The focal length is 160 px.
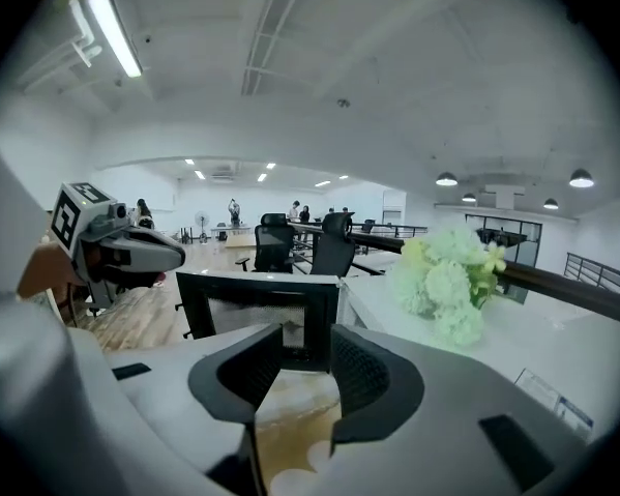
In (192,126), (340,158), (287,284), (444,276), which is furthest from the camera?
(340,158)

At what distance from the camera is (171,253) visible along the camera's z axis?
17.3 cm

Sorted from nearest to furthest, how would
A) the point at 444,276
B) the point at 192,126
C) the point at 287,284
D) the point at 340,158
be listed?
1. the point at 444,276
2. the point at 287,284
3. the point at 192,126
4. the point at 340,158

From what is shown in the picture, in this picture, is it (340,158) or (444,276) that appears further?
(340,158)

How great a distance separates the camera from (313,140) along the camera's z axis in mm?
2842

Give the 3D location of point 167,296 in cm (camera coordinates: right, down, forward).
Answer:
(-227.3, 77.0, 190.9)

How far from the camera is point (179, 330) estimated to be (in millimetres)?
1303

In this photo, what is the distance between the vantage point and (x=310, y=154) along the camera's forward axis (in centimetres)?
296.6

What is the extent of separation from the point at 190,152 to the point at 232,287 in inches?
122.21

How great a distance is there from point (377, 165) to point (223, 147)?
3.532m

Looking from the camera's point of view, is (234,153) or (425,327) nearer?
(425,327)

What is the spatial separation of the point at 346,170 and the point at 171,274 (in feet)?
15.121

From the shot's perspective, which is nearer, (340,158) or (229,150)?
(229,150)

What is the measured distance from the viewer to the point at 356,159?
3370 millimetres

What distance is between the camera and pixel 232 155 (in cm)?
237.9

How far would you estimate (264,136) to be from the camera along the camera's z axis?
2494mm

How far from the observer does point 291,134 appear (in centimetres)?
264.6

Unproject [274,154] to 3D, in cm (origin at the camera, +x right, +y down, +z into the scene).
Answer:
(-66.4, -178.0, 270.2)

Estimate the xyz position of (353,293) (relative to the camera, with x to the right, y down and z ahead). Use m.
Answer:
(0.068, 0.071, 0.236)

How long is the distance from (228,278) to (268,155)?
3.048 meters

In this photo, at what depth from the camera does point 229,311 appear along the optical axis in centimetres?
30.4

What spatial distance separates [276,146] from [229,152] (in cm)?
88.7

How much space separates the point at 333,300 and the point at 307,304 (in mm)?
51
